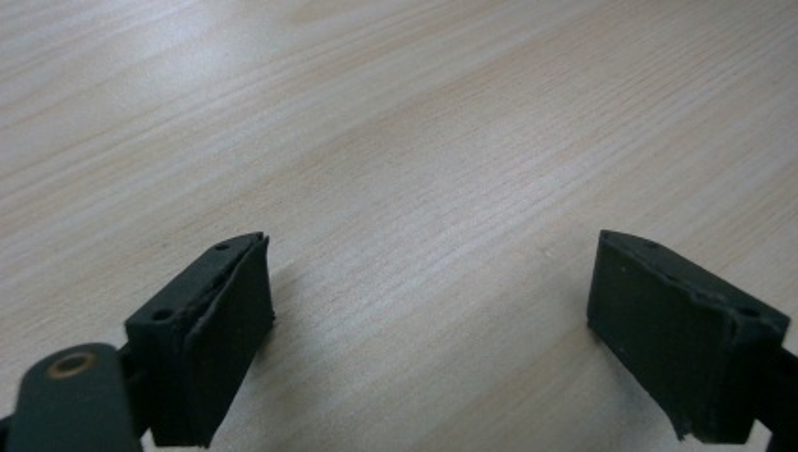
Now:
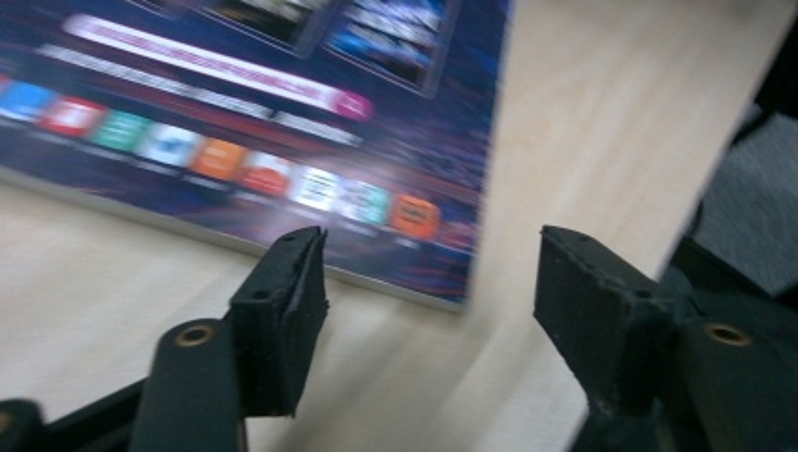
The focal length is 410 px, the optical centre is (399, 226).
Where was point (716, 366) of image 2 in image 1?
on the gripper
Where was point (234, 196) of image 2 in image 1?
moved
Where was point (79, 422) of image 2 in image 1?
on the gripper
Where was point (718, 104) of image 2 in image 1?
out of view
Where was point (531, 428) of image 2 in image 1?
out of view
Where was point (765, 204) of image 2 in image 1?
out of view
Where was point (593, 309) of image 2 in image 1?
on the gripper
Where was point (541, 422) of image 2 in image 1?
out of view
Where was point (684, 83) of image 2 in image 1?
out of view
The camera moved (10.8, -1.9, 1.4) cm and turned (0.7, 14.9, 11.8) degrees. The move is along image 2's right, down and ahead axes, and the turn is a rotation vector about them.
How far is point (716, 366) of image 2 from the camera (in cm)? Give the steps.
Match in image 1: it moves with the camera, so can't triangulate
Depth ≈ 5.4 cm
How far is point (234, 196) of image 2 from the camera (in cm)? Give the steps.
Match in image 1: it moved, so can't triangulate
Depth ≈ 10.6 cm
